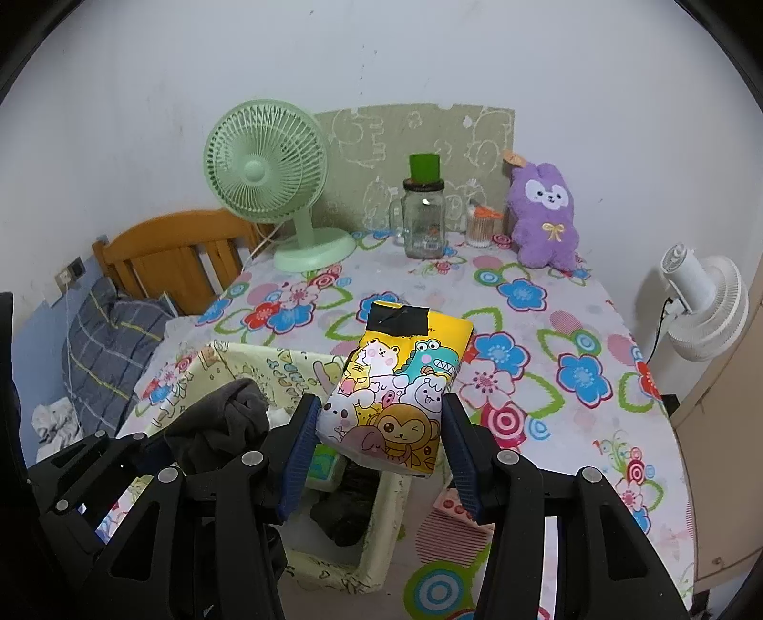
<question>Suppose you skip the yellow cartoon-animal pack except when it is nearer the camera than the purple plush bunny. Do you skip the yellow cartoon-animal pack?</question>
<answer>No</answer>
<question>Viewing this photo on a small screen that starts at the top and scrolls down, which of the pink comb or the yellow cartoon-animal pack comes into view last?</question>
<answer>The pink comb</answer>
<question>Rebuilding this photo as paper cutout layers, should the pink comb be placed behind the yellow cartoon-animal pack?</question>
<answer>Yes</answer>
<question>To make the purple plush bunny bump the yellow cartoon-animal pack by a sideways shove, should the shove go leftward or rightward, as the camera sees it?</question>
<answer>Leftward</answer>
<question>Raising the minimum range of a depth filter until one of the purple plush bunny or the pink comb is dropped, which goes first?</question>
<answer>The pink comb</answer>
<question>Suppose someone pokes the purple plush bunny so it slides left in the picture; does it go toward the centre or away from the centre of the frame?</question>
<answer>Toward the centre</answer>
